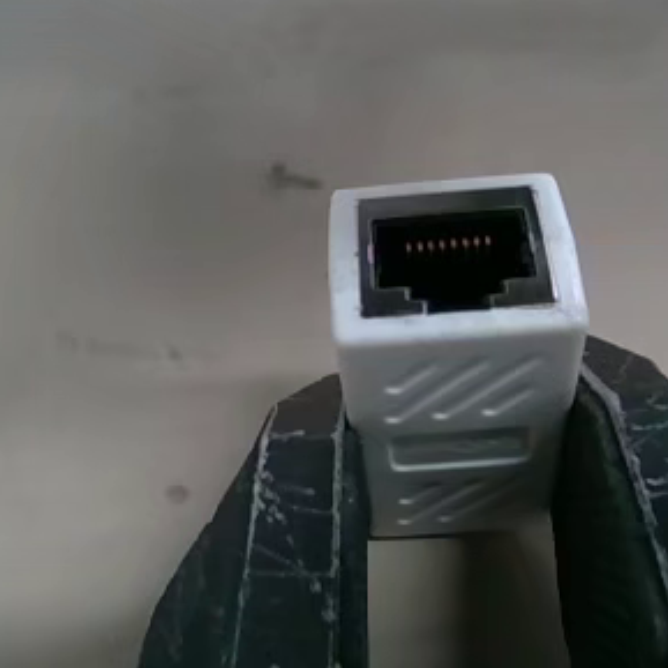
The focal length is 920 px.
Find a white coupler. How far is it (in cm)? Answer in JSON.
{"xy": [454, 334], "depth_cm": 7.3}
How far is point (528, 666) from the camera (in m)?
0.083
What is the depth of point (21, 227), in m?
0.122
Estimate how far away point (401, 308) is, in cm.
7.6
